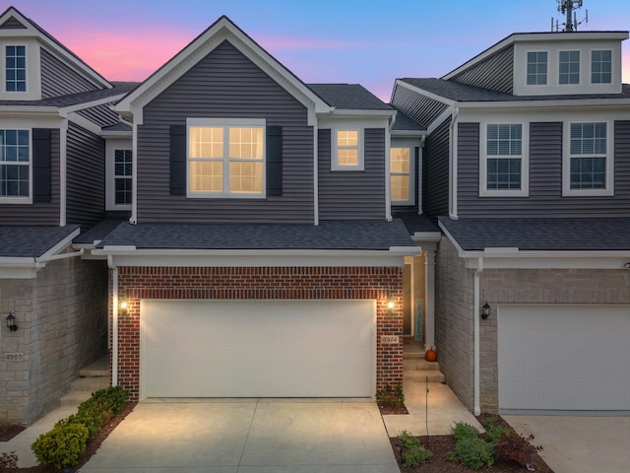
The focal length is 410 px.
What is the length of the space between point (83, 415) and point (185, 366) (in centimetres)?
217

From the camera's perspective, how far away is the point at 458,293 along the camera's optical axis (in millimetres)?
9344

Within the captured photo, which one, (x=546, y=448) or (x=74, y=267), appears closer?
(x=546, y=448)

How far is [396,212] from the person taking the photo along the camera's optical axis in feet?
41.5

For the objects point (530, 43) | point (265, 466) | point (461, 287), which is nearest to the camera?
point (265, 466)

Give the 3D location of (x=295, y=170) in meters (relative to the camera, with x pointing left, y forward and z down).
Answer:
(0.48, 10.15, -1.62)

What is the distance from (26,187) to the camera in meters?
9.87

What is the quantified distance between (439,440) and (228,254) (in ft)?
17.6

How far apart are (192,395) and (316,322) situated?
322 cm

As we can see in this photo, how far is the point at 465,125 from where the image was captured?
10.1m

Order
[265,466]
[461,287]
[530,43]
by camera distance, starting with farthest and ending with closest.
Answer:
[530,43], [461,287], [265,466]

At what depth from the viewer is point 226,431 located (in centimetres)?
769

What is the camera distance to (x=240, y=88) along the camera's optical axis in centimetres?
1008

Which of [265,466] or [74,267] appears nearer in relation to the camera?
[265,466]

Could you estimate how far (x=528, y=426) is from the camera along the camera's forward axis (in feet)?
26.3

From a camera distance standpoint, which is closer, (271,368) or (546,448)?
(546,448)

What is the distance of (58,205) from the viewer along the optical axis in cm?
986

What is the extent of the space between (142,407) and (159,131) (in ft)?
20.8

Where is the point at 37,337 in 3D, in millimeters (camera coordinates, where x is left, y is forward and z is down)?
(5696, 8406, 2074)

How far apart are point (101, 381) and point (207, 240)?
430 cm

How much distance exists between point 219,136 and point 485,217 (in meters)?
6.88

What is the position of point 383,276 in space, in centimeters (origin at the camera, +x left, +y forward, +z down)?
(-152, 909, 89)

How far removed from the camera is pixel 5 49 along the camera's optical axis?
1044 cm
